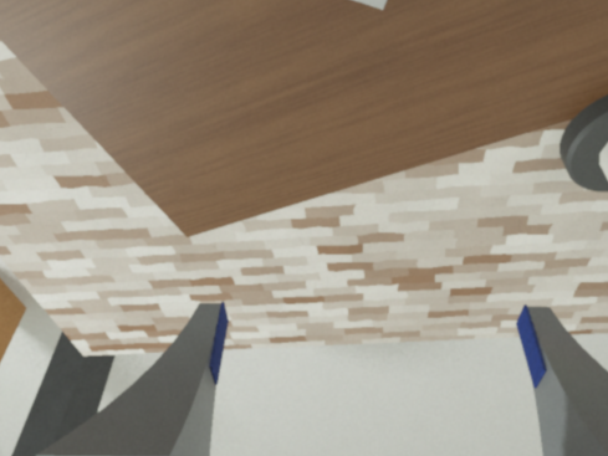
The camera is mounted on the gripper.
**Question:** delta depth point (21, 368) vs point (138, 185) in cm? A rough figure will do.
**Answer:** 213

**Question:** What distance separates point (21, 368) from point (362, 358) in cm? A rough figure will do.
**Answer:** 161

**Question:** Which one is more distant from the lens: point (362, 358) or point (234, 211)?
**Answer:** point (362, 358)

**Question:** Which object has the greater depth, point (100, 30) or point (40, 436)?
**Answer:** point (40, 436)

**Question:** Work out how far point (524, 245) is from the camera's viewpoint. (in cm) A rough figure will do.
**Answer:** 50

